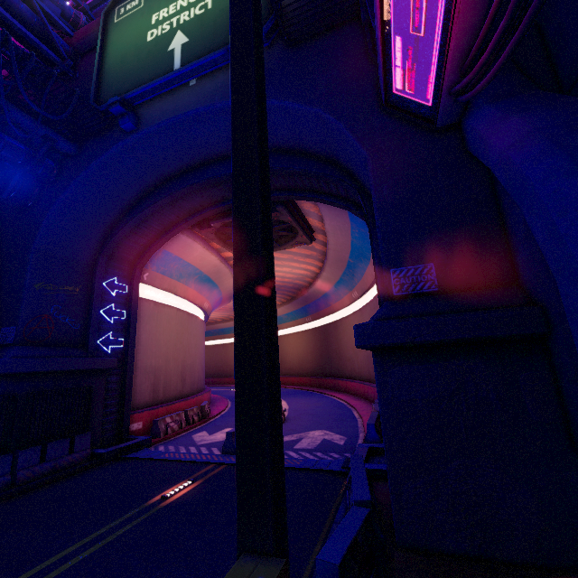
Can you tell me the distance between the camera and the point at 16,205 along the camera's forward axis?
12.2 m

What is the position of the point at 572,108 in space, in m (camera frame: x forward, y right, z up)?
(4.41, 4.32, 2.75)

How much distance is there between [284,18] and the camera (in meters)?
9.38

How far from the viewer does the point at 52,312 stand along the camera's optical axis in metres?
12.0

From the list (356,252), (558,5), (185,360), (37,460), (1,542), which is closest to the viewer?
(558,5)

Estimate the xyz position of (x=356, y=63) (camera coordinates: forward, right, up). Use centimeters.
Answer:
(805, 187, 627)

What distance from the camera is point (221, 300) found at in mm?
31328

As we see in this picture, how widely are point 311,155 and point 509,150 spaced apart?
7.40 m

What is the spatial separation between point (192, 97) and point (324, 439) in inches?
578

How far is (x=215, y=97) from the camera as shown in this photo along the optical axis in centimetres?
973

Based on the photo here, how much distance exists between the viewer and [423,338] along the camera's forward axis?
539 cm

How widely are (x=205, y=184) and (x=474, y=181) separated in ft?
34.2

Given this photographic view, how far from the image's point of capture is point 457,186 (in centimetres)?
643

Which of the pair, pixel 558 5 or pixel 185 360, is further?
pixel 185 360

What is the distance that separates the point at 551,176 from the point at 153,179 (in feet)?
45.2

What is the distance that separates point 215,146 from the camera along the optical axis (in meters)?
11.8

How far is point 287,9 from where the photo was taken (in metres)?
9.42

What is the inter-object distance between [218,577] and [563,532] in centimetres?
554

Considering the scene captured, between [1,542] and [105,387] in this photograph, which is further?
[105,387]

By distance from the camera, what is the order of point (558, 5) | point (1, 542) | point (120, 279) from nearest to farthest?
1. point (558, 5)
2. point (1, 542)
3. point (120, 279)

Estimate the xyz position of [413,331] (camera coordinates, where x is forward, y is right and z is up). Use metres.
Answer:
(5.47, 2.35, -0.81)

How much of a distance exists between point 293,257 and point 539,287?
2024 centimetres

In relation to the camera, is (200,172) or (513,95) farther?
(200,172)
